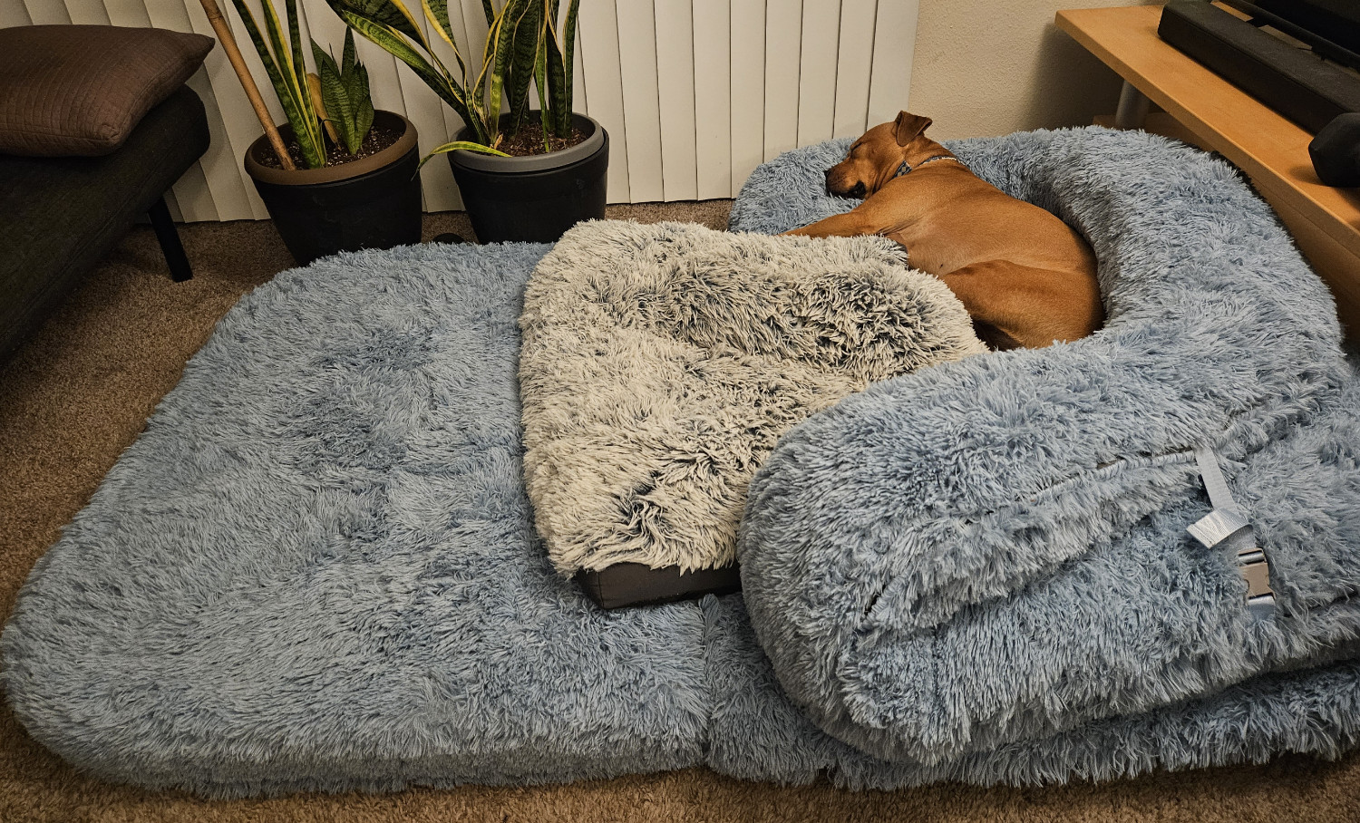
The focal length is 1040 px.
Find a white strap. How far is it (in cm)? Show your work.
Position in the image: (1232, 534)
Edges: (1196, 447), (1267, 615)
Apparent size = √((1267 - 1196)² + (615 - 447)²) = 182 px
True size ≈ 19.2 cm
Depth = focal length × true size / apparent size = 1040 × 19.2 / 182 = 109.7 cm
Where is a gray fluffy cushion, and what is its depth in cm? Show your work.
Position in the image: (699, 372)
Edges: (528, 467), (903, 263)
Apparent size = √((903 - 528)² + (467 - 263)²) = 427 px
True size ≈ 57.3 cm
Depth = focal length × true size / apparent size = 1040 × 57.3 / 427 = 139.6 cm
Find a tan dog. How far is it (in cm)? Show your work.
Position in the image: (967, 237)
Edges: (848, 155), (1098, 326)
Apparent size = √((1098 - 848)² + (326 - 155)²) = 303 px
True size ≈ 45.8 cm
Depth = focal length × true size / apparent size = 1040 × 45.8 / 303 = 157.2 cm
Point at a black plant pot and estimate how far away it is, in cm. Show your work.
Position in the image: (344, 198)
Edges: (266, 207), (419, 187)
Apparent size = √((419 - 266)² + (207 - 187)²) = 154 px
True size ≈ 28.4 cm
Depth = focal length × true size / apparent size = 1040 × 28.4 / 154 = 191.8 cm
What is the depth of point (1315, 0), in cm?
157.4
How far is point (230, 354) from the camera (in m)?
1.619
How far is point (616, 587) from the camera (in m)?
1.202
